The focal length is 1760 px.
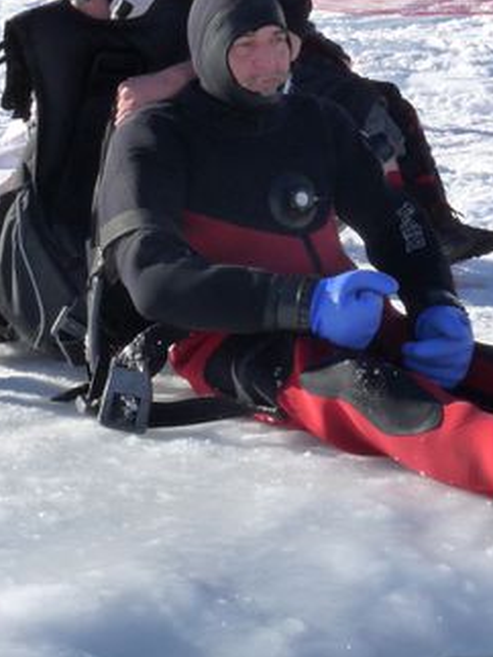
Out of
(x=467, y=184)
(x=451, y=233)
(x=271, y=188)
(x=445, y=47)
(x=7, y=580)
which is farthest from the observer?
(x=445, y=47)

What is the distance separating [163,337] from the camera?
3.89 m

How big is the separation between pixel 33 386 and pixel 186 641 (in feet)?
5.00

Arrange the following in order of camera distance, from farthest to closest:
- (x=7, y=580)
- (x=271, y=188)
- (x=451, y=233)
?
(x=451, y=233) → (x=271, y=188) → (x=7, y=580)

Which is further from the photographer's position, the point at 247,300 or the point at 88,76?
the point at 88,76

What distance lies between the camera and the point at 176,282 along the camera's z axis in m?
3.59

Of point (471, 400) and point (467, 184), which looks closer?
point (471, 400)

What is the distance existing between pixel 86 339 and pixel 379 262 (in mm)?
701

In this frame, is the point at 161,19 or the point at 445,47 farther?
the point at 445,47

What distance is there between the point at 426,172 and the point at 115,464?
1.70 m

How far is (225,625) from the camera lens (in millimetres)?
3052

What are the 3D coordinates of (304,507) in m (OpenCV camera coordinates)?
(0.12, 0.36, 3.53)

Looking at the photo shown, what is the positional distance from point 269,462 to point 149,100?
0.88 metres

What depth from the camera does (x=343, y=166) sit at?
402cm

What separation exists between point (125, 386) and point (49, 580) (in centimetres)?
71

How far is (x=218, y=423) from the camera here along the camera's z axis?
4.08m

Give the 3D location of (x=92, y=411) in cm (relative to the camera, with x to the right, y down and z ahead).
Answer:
(-35, 19, 408)

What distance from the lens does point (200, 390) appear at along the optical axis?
159 inches

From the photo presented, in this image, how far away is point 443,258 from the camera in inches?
156

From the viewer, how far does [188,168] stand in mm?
3915

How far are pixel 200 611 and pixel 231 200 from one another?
1.13 metres

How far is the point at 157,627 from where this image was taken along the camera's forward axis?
3019 mm

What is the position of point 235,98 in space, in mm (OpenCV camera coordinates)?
(-25, -504, 3852)
